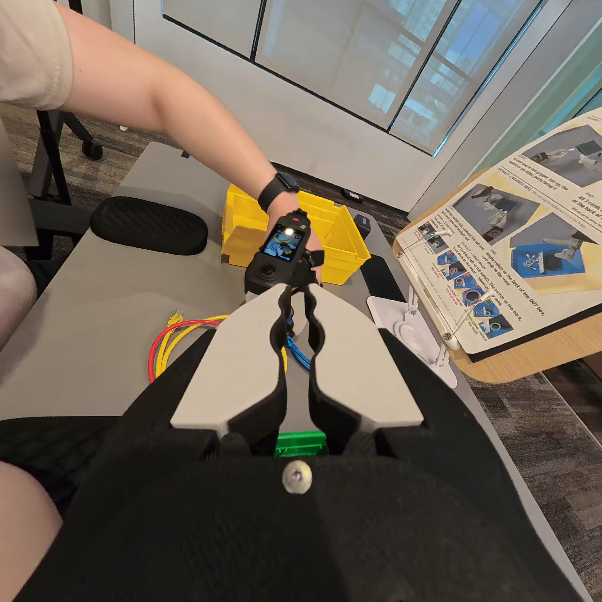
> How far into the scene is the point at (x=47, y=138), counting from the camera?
768 mm.
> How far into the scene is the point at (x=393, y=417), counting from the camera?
65 mm.
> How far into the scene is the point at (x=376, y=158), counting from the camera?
2985 mm.
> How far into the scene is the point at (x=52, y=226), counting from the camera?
524 mm.
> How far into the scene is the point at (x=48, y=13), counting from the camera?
217 mm.
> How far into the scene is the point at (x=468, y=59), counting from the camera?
2466 mm.
